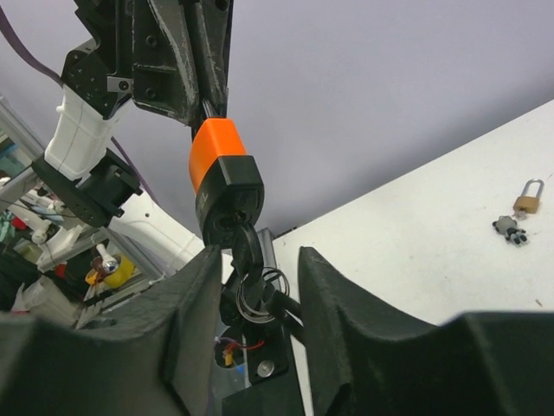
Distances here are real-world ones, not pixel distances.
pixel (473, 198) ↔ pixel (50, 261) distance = 136 cm
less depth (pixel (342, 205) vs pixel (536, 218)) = pixel (536, 218)
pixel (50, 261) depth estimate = 134 cm
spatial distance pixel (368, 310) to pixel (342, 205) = 83 cm
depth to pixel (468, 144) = 80 cm
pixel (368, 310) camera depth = 8 cm
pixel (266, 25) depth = 67 cm
